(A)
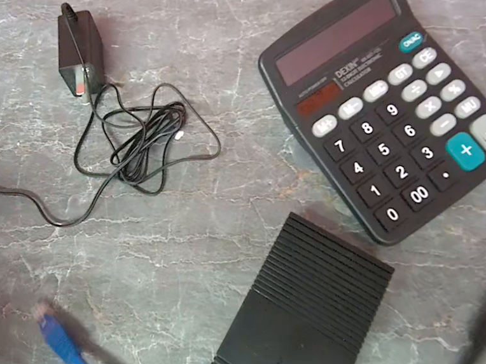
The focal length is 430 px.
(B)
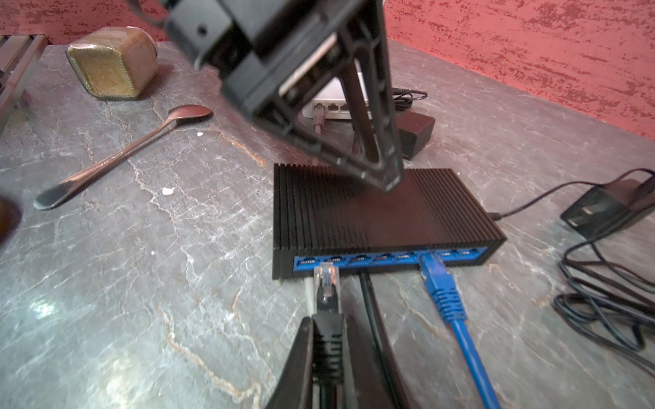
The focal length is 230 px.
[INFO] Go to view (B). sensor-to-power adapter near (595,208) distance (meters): 0.174
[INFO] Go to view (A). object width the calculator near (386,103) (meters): 0.118
